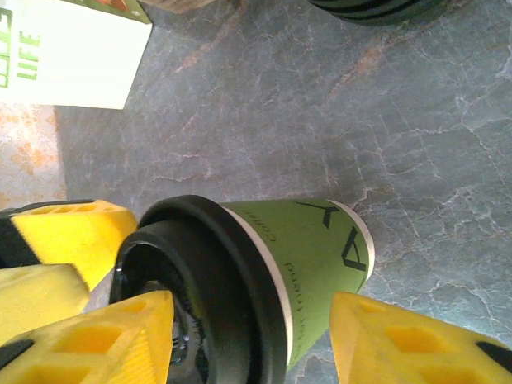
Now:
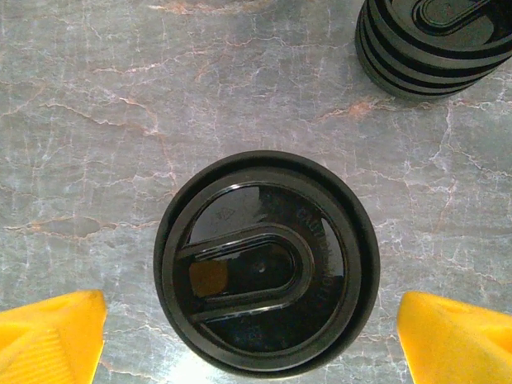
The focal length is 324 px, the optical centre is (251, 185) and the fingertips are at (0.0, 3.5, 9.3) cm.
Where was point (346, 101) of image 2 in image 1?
[349, 59]
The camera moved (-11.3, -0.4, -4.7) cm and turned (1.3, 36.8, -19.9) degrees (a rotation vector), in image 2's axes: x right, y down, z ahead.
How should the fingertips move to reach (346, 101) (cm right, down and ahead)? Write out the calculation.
Match in image 1: (349, 59)
Lens distortion: small
Corrected for the turn = (349, 59) rotated by (-1.3, -36.8, 19.9) degrees = (174, 73)
Parallax in x = 174 - 346 = -172 px
Pixels from centre = 174 - 251 = -77 px
Depth = (focal length · move right - pixels from centre · move ahead) / parallax = (324 · (-11.3) - (-77) · (-4.7)) / (-172) = (-3661.2 - 361.9) / (-172) = -4023.1 / (-172) = 23.4 cm
Right of the camera = (x - centre x) · depth / focal length = (346 - 251) · 23.4 / 324 = 6.9 cm
Down from the camera = (y - centre y) · depth / focal length = (101 - 185) · 23.4 / 324 = -6.1 cm
Offset = (right, down, depth) - fingertips = (6.9, -6.1, 23.4) - (0.0, 3.5, 9.3) = (6.9, -9.6, 14.1) cm
Is that point where the fingertips would close? no
